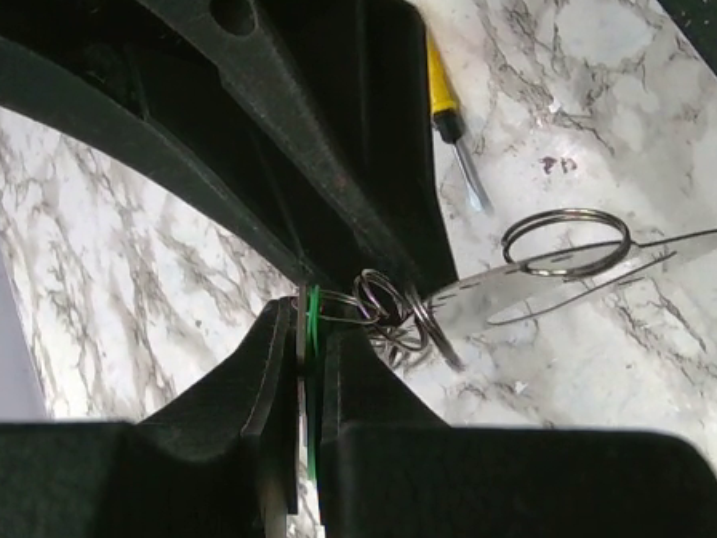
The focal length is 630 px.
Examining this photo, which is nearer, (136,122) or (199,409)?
(199,409)

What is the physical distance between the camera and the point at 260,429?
2.98 inches

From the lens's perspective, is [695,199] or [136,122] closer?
[136,122]

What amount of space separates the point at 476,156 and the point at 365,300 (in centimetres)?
26.2

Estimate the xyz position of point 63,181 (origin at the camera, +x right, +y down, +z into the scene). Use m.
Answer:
(-0.326, -0.096, 0.678)

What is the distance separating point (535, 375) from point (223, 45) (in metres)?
0.302

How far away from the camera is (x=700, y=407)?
1.066 ft

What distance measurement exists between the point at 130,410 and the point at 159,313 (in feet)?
0.355

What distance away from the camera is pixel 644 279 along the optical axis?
0.338 meters

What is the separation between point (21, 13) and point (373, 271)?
99mm

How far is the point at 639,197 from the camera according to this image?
33.8 cm

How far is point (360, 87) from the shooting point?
0.149 m

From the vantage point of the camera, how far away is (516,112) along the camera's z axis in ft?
1.235

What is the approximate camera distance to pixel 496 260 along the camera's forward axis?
1.268 ft

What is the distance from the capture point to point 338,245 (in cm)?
16.3

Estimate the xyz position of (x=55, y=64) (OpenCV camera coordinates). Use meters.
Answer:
(-0.065, -0.044, 0.131)

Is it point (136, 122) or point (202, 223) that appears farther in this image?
point (202, 223)
